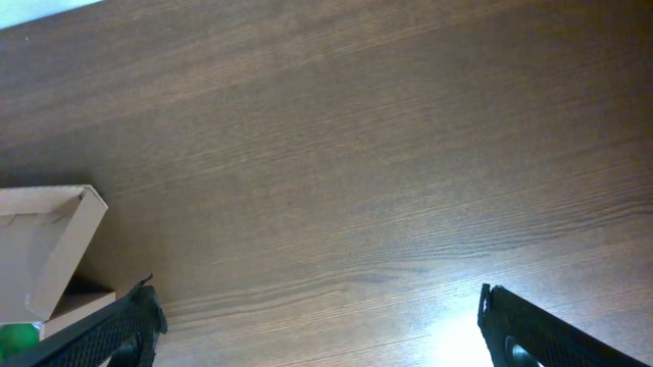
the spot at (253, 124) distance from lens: 40.4 cm.
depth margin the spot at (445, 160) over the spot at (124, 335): 31.5 cm.
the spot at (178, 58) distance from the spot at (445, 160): 35.1 cm.
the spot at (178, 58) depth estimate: 41.0 cm.
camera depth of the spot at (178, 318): 40.1 cm.
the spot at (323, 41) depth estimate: 40.3 cm.
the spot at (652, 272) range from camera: 38.1 cm.
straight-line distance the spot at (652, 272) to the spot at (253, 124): 49.8 cm.
